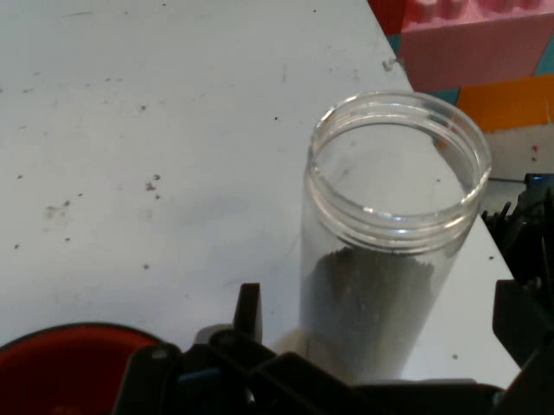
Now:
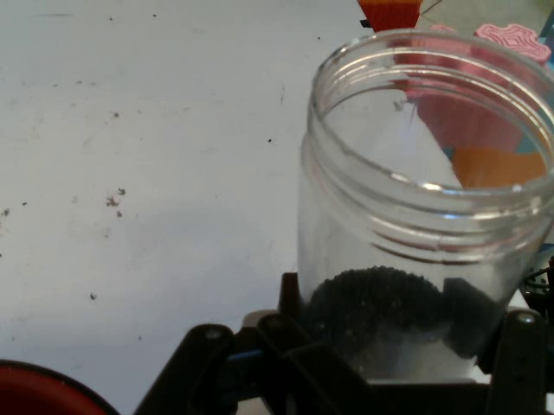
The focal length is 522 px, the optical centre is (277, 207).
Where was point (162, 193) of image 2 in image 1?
[189, 175]
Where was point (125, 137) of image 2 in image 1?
[153, 127]
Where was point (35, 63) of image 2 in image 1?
[67, 64]
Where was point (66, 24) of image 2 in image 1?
[87, 23]
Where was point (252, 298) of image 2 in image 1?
[271, 258]
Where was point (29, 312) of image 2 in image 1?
[99, 282]
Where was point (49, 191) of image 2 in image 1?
[98, 182]
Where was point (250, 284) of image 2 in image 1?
[268, 247]
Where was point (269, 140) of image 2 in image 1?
[276, 117]
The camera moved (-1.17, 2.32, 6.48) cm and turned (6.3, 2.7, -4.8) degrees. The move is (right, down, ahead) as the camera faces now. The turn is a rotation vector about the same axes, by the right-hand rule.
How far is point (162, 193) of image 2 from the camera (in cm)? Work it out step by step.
Same point in image 1: (189, 175)
Lens distortion: small
Corrected for the turn = (189, 175) rotated by (-6.3, -2.7, 4.8) degrees = (164, 224)
Shift in y = 224 − 193 = 31 px
Pixels from centre = 224 − 207 = 17 px
Depth = (focal length × move down − pixels from centre × move ahead) ÷ shift = (522 × 2.32 − 17 × 6.48) ÷ 31 = (1211.04 − 110.16) ÷ 31 = 1100.88 ÷ 31 = 35.5 cm
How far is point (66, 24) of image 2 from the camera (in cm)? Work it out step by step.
Same point in image 1: (87, 23)
Lens distortion: small
Corrected for the turn = (87, 23) rotated by (-6.3, -2.7, 4.8) degrees = (79, 67)
Shift in y = 67 − 24 = 43 px
Pixels from centre = 67 − 207 = -140 px
Depth = (focal length × move down − pixels from centre × move ahead) ÷ shift = (522 × 2.32 − (-140) × 6.48) ÷ 43 = (1211.04 − (-907.2)) ÷ 43 = 2118.24 ÷ 43 = 49.3 cm
